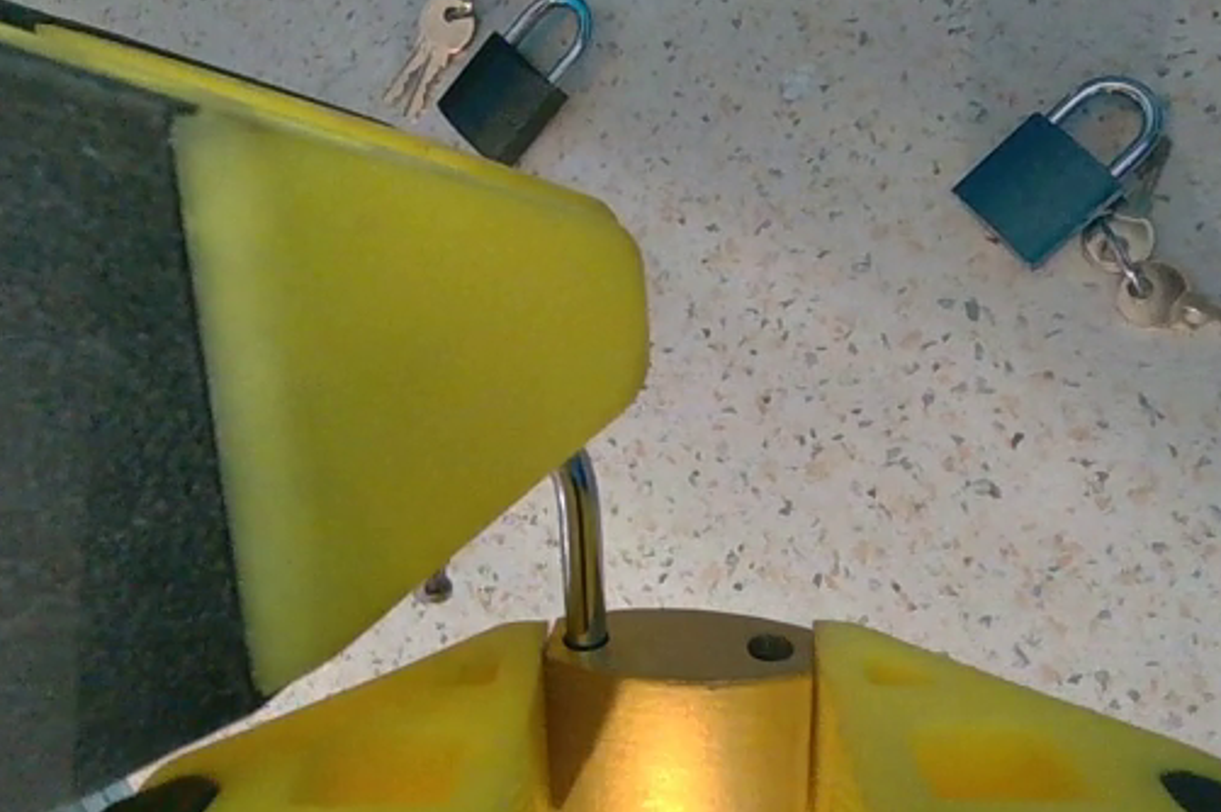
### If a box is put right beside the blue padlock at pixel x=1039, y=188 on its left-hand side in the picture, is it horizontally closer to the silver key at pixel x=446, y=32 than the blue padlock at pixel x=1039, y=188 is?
yes

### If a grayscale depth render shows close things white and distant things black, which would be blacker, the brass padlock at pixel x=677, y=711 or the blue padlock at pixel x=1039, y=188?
the blue padlock

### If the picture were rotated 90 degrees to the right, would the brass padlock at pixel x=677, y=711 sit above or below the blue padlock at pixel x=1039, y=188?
above

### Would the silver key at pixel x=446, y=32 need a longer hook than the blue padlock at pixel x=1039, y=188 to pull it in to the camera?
yes

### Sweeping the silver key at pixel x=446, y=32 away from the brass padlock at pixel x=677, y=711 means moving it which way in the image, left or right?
left

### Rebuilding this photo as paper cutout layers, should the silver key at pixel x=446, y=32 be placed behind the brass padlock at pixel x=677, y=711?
yes

